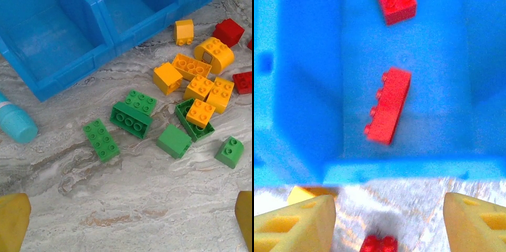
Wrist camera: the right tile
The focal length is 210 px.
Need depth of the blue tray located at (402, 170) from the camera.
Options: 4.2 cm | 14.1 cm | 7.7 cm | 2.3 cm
14.1 cm
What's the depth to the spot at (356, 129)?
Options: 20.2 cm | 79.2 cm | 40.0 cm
20.2 cm
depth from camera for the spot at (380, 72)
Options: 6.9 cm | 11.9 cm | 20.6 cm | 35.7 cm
20.6 cm
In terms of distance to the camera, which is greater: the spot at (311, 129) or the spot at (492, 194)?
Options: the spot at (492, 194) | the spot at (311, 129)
the spot at (492, 194)
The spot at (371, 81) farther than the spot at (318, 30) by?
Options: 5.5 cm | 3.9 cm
5.5 cm
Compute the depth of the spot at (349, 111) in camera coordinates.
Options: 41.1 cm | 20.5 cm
20.5 cm
